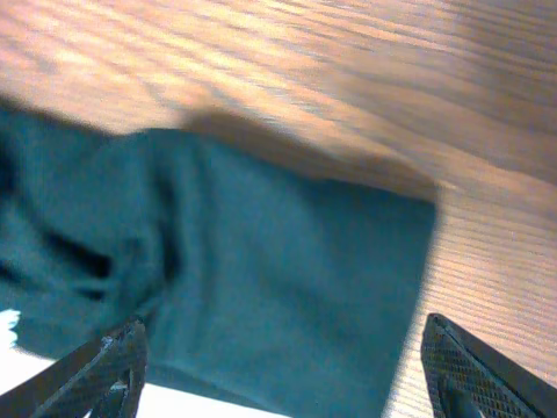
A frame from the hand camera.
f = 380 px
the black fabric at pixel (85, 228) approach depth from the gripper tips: 138 mm.
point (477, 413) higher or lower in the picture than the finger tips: Lower.
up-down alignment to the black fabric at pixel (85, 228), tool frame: Down by 40 mm.
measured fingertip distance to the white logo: 244 mm.
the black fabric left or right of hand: Left.
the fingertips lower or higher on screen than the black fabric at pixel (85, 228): Lower.
